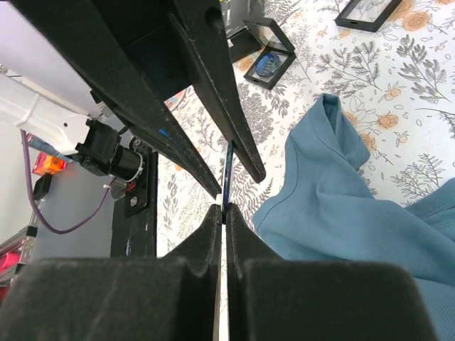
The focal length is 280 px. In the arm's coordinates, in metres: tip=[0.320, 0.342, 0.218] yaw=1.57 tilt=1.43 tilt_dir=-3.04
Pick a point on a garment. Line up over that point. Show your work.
Garment: at (324, 216)
Where the gripper would land: (336, 270)
Gap right in the image ≈ 0.005 m (measured in the arm's xy plane; from this camera angle, the point appears left of the landing spot)
Gap up in the image ≈ 0.050 m
Image right, in the arm's axes = (cos(yaw), sin(yaw)) = (cos(1.57), sin(1.57)) = (0.001, 1.000)
Image up, in the arm's axes = (-sin(yaw), cos(yaw)) = (-1.000, 0.001)
Move = gap right × image right + gap up × image up = 0.005 × (0.001, 1.000) + 0.050 × (-1.000, 0.001) = (-0.050, 0.005) m
Goal = tip + move = (0.320, 0.342) + (-0.050, 0.005) = (0.270, 0.347) m
Length of the move = √((-0.050)² + 0.005²) = 0.050 m
Already lined up (within 0.02 m)? 0.050 ≥ 0.02, so no
